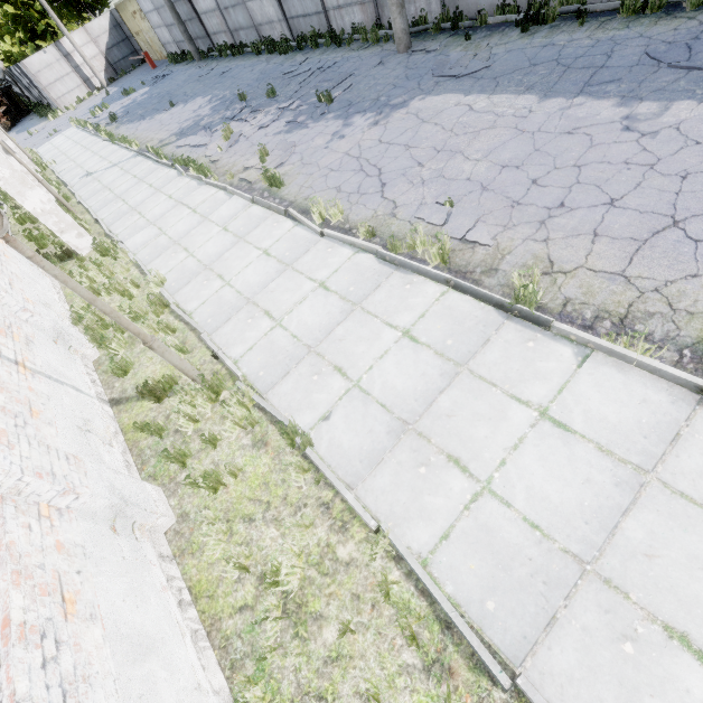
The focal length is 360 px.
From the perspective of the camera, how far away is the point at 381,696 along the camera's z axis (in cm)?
296

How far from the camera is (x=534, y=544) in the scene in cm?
320

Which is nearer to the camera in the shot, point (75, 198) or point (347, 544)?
point (347, 544)

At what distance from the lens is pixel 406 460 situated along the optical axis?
4.01m

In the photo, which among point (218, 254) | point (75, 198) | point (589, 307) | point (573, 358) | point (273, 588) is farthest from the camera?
point (75, 198)

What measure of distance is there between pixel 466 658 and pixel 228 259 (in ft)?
24.8

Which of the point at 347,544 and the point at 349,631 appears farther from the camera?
the point at 347,544

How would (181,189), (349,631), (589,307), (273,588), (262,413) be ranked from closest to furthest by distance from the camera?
(349,631), (273,588), (589,307), (262,413), (181,189)

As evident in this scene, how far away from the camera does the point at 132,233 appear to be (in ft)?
34.2

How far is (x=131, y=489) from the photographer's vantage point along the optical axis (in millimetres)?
4267

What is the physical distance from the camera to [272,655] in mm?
3308

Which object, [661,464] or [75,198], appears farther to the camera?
[75,198]

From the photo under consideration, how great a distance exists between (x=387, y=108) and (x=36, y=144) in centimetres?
3008

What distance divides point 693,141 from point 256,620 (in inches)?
333

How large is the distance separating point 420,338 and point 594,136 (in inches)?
194

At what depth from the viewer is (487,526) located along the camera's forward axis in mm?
3397

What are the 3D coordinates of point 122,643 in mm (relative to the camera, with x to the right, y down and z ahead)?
(-1811, 2306, 2835)

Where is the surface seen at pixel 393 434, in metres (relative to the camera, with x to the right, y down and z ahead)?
(0.49, 0.97, 4.18)

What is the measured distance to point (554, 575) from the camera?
304cm

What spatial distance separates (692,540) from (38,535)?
537 cm

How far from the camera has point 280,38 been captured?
17.8 meters

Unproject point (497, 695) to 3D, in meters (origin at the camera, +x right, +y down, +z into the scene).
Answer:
(1.12, 2.64, 2.75)

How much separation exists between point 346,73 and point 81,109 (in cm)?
2915
